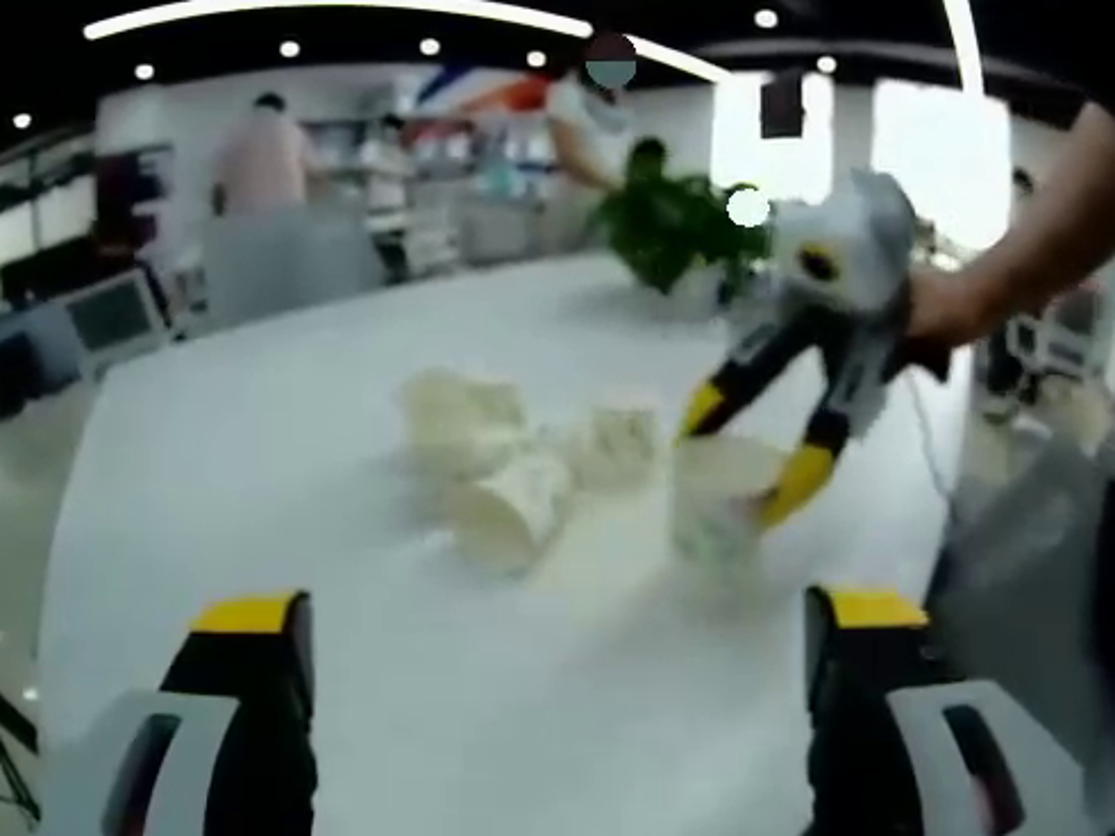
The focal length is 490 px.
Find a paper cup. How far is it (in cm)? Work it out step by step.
Location: (509, 512)
Opposite edges: (497, 473), (540, 553)
Apparent size = √((540 - 497)² + (553 - 473)²) = 91 px
Real size ≈ 6.5 cm
Distance = focal length × real size / apparent size = 490 × 6.5 / 91 = 35.0 cm
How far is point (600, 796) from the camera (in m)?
0.186
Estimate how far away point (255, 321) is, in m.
0.972
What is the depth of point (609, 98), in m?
1.462
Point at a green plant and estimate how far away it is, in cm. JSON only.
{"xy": [666, 226], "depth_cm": 78.1}
